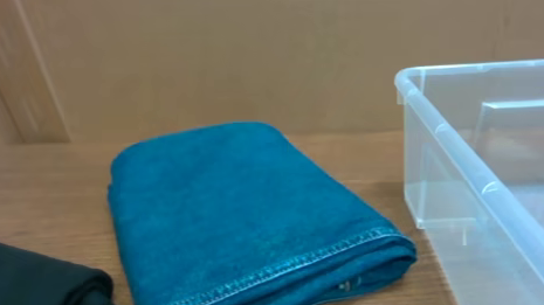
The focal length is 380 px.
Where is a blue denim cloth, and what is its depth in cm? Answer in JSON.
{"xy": [254, 243], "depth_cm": 29.2}
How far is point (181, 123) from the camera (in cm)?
61.6
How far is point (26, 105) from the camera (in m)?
0.615
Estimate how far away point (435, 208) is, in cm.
31.3
